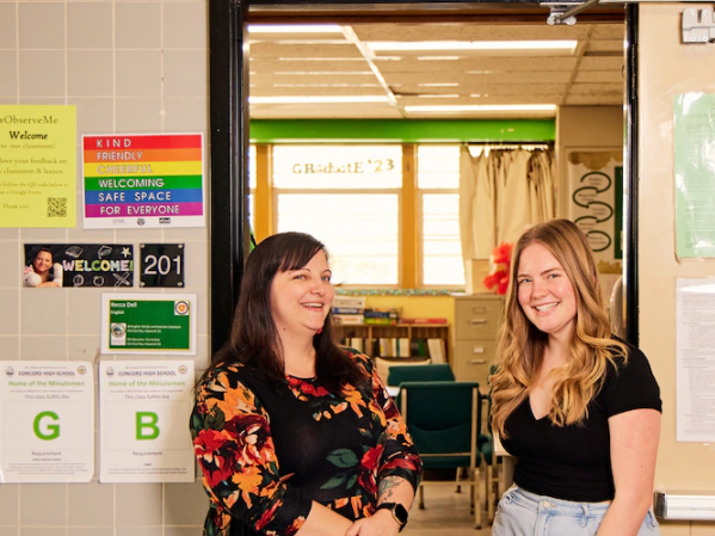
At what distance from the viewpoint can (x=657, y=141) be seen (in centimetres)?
212

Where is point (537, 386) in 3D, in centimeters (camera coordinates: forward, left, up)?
(180, -38, -25)

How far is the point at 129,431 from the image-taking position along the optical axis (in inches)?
93.1

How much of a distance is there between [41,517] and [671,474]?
1.66m

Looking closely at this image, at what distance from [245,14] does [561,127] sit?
5533mm

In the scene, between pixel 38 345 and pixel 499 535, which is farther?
pixel 38 345

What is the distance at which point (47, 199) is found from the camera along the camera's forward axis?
7.85 feet

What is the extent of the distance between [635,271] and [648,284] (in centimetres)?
6

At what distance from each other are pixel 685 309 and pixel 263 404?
1070 mm

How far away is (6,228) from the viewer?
242 cm

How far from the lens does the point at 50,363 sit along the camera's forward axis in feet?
7.84

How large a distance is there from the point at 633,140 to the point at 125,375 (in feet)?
4.84

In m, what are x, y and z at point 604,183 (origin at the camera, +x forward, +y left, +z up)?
(7.16, -2.11, 0.72)

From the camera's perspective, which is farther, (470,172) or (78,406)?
(470,172)

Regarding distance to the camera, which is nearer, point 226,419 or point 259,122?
point 226,419

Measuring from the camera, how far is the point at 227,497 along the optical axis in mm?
1720

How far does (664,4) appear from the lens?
2092 millimetres

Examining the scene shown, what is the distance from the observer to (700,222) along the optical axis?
2090 mm

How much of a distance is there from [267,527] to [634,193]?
1.21 meters

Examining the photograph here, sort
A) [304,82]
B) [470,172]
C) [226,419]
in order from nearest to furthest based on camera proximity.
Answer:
1. [226,419]
2. [304,82]
3. [470,172]

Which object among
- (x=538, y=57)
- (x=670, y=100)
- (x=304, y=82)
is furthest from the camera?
(x=304, y=82)

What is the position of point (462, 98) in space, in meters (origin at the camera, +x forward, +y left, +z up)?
(7.51, -0.93, 1.49)

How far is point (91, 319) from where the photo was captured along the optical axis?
2.38 meters
